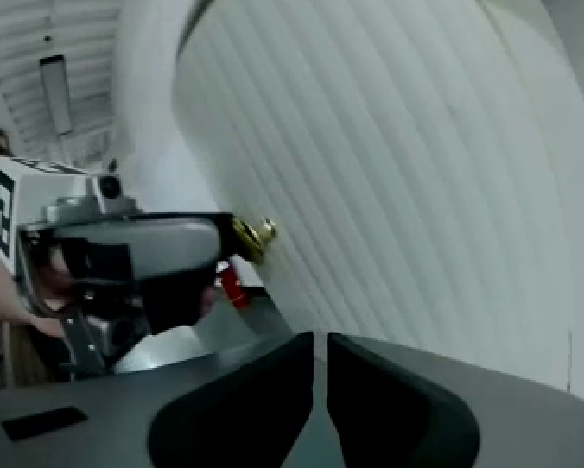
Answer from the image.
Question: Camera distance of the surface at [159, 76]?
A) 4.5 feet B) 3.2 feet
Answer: A

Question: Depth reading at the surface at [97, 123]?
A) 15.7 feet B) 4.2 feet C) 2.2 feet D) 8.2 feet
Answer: D

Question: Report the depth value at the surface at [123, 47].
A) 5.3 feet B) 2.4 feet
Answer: A

